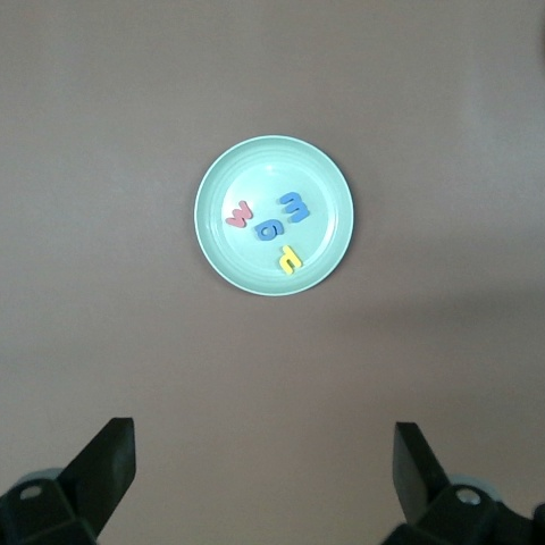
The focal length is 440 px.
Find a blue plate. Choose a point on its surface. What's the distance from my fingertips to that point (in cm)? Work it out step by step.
Where the fingertips would meet: pixel (265, 443), depth ~ 16.4 cm
Blue plate: pixel (273, 212), depth ~ 57.2 cm
Forward = object depth - fingertip depth = 57.2 - 16.4 = 40.8 cm
Right of the fingertips ~ -1.6 cm
Down from the fingertips ~ -14.6 cm
Straight-line distance = sqrt(forward**2 + right**2 + down**2) = sqrt(40.8**2 + (-1.6)**2 + (-14.6)**2) = 43.4 cm
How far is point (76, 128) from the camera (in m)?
0.56
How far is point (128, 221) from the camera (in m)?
0.58
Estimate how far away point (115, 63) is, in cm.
55.4
